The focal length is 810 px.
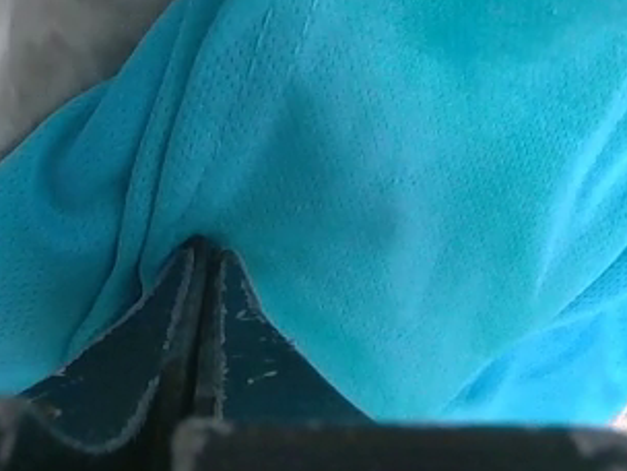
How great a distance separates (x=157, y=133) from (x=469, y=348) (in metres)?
0.093

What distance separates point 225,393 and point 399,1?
7.9 centimetres

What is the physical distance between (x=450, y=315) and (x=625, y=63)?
0.203ft

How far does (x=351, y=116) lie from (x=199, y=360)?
63mm

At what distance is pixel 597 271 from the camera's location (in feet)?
0.624

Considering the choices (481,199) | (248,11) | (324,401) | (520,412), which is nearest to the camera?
(324,401)

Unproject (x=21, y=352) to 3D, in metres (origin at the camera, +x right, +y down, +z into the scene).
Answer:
(-0.051, 0.020, 0.139)

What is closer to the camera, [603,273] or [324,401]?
[324,401]

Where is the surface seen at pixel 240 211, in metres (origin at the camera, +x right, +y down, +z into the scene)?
(-0.013, -0.004, 0.143)

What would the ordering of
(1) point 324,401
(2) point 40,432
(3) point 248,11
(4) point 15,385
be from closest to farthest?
(2) point 40,432
(1) point 324,401
(3) point 248,11
(4) point 15,385

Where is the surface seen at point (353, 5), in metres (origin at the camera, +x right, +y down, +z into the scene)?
(0.007, -0.038, 0.130)

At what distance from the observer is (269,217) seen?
0.146m

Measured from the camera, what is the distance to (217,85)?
12.6 cm

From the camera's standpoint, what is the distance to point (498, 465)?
0.034 meters

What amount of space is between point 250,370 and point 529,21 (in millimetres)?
89

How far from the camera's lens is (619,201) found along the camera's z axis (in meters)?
0.182

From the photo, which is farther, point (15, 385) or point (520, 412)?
point (520, 412)

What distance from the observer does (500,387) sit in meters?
0.212

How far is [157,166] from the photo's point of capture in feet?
0.421

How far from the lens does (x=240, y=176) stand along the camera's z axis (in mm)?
138

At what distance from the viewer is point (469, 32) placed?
14.2cm

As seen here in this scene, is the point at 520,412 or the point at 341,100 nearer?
the point at 341,100

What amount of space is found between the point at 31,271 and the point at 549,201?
0.103 metres
